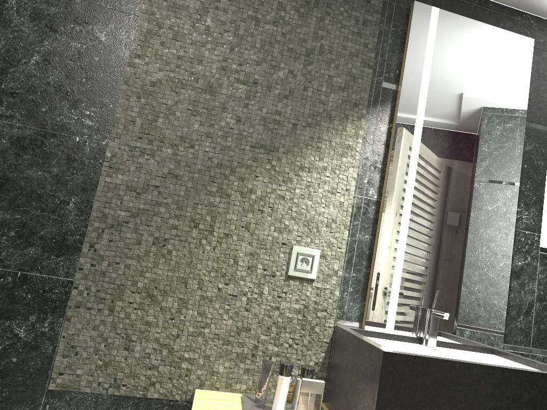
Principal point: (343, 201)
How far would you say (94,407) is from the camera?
176 cm

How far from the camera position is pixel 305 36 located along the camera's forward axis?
7.05 ft

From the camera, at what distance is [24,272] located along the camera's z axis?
175 cm

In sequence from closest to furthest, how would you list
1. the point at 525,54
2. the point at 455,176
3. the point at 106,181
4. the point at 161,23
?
the point at 106,181 → the point at 161,23 → the point at 455,176 → the point at 525,54

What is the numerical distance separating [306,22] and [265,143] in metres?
0.61

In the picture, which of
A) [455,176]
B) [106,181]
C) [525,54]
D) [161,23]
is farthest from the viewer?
[525,54]

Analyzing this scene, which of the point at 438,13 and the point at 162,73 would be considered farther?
the point at 438,13

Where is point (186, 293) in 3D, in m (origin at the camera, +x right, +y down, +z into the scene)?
(-0.64, 0.37, 1.88)

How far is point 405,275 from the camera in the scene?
2085 millimetres

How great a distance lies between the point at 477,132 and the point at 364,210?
0.69 metres

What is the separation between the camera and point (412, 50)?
223 centimetres

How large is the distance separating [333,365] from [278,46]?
141cm

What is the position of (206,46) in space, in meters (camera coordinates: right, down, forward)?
(-0.59, -0.68, 2.03)

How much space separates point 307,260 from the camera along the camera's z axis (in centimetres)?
202

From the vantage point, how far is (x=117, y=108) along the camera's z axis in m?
1.90

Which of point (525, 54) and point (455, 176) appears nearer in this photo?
point (455, 176)

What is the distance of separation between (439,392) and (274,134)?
1.23 meters

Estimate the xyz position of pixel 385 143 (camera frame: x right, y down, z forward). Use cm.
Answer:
(20, -27, 219)

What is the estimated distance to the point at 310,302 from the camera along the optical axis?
2008 millimetres

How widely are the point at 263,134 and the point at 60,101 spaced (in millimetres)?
806

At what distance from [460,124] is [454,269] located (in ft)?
2.28

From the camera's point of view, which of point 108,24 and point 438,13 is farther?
point 438,13

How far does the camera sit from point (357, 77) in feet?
7.19
